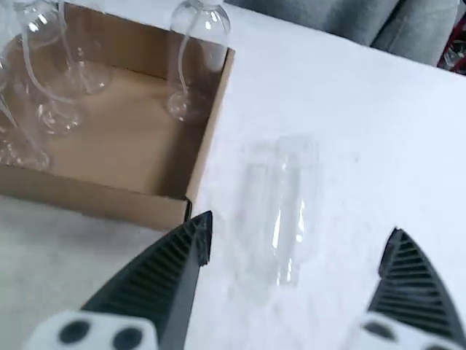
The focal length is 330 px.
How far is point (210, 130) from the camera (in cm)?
22.7
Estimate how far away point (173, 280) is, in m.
0.095
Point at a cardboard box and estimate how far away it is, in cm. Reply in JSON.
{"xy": [132, 165], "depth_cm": 25.8}
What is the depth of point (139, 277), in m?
0.093
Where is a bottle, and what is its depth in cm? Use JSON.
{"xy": [199, 28], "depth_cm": 23.9}
